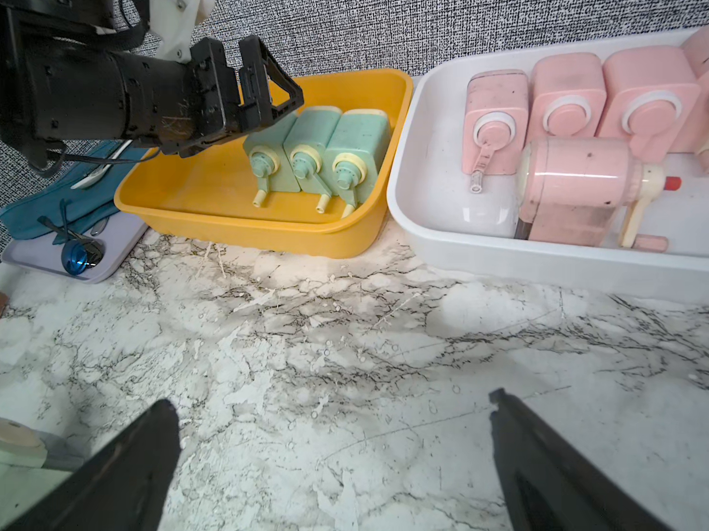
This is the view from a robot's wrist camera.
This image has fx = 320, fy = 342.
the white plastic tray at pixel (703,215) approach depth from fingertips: 18.5 centimetres
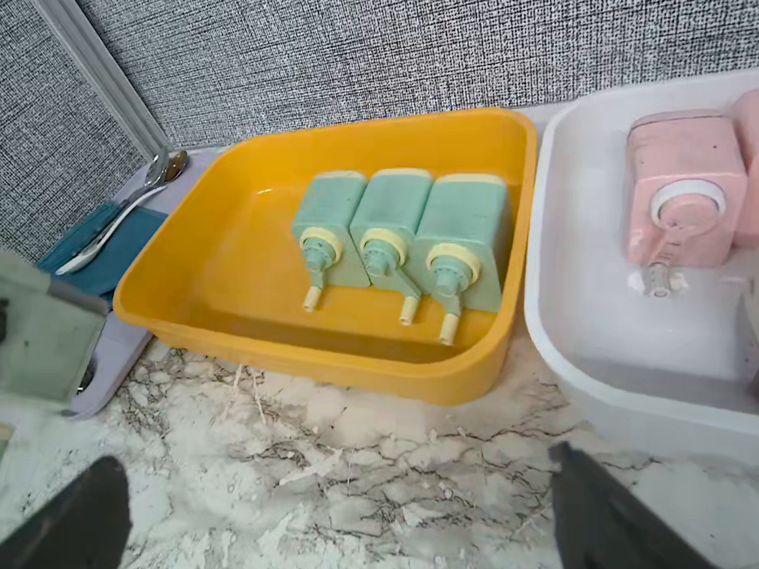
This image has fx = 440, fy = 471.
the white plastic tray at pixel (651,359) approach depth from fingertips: 15.0 centimetres
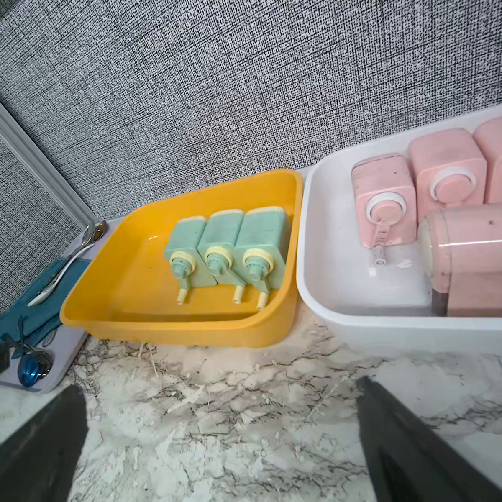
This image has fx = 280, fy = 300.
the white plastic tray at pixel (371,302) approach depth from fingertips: 17.7 centimetres
